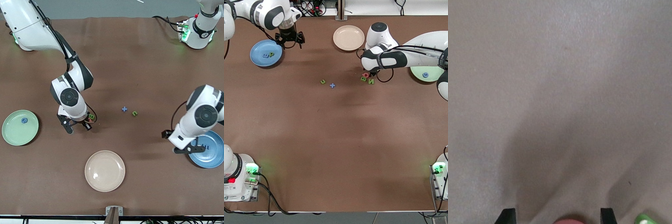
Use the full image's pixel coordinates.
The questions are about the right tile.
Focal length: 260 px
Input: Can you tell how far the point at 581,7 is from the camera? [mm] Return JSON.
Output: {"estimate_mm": 151}
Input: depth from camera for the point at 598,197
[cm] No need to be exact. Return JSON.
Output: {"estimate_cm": 16}
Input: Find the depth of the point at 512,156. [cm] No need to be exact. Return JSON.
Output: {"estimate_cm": 16}
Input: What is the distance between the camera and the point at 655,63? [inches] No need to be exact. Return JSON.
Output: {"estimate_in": 6}
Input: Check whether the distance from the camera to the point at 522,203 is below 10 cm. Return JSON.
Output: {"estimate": false}
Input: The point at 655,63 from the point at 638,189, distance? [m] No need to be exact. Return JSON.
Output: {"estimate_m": 0.08}
